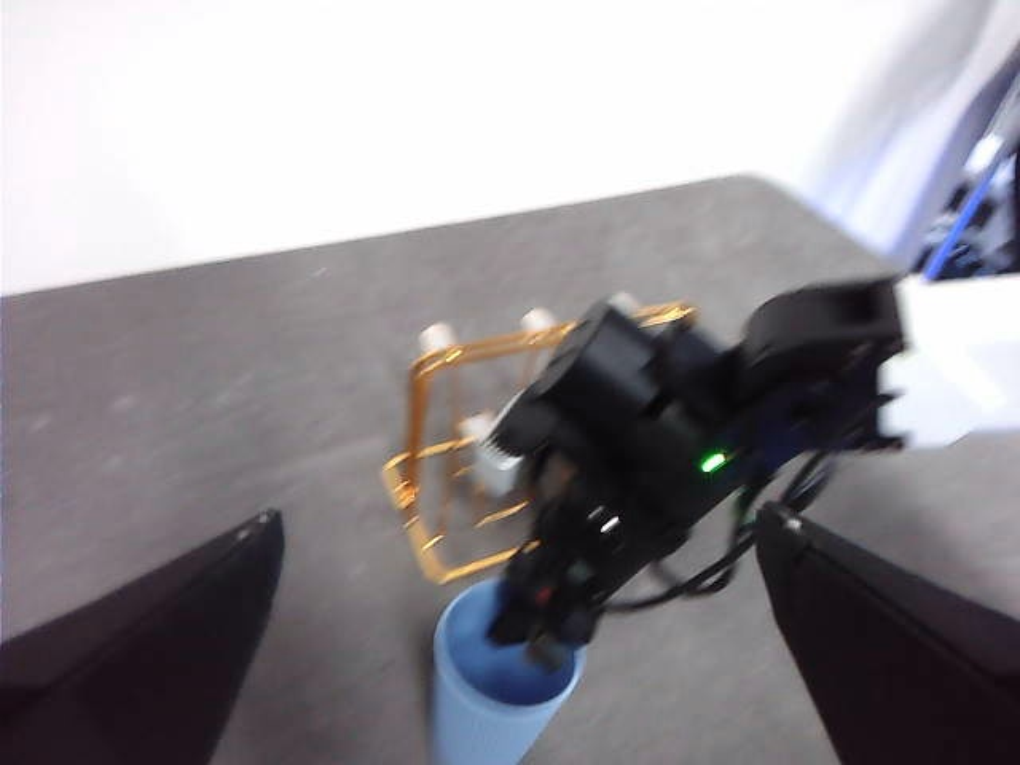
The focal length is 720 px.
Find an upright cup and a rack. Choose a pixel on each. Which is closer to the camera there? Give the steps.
Upright cup: at (494, 710), depth ≈ 37.6 cm
Rack: at (439, 478), depth ≈ 62.4 cm
Comparison: 37.6 < 62.4
Closer: upright cup
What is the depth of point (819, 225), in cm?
104.5
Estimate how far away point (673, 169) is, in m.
1.08
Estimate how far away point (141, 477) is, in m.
0.59
